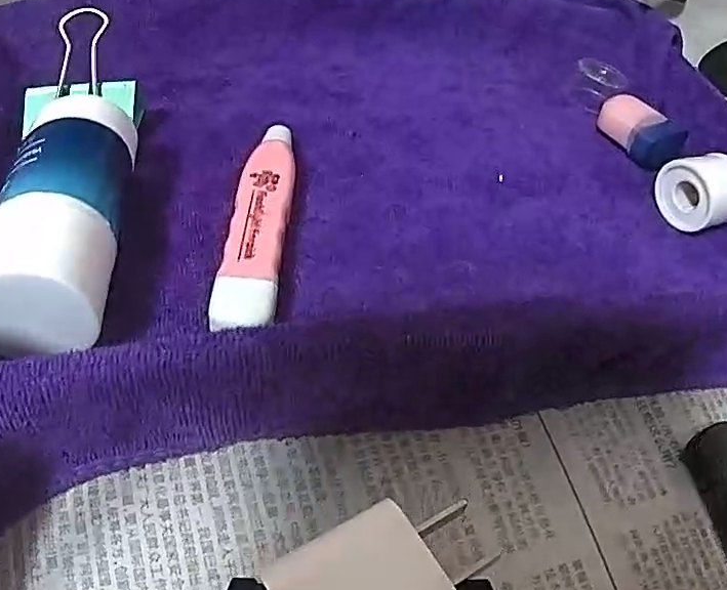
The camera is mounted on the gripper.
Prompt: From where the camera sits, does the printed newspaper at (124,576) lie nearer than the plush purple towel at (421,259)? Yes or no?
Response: Yes

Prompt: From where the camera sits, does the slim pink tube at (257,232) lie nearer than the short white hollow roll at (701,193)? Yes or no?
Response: Yes

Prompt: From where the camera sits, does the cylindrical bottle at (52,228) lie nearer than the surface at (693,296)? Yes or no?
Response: Yes

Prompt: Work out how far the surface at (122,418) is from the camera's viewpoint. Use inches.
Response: 4.7 in

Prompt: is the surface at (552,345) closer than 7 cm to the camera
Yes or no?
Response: No

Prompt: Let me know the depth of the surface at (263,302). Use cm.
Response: 15.3 cm

